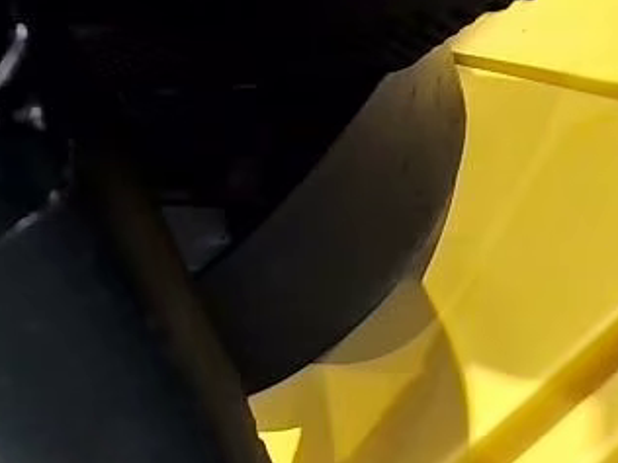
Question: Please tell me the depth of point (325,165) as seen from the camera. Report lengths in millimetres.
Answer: 81 mm

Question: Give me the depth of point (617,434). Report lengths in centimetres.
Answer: 9.8 cm

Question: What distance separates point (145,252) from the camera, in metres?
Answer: 0.059 m

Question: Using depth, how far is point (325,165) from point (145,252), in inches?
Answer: 1.2 in

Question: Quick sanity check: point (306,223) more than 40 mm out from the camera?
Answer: Yes

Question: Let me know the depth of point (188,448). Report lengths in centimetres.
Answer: 6.4 cm

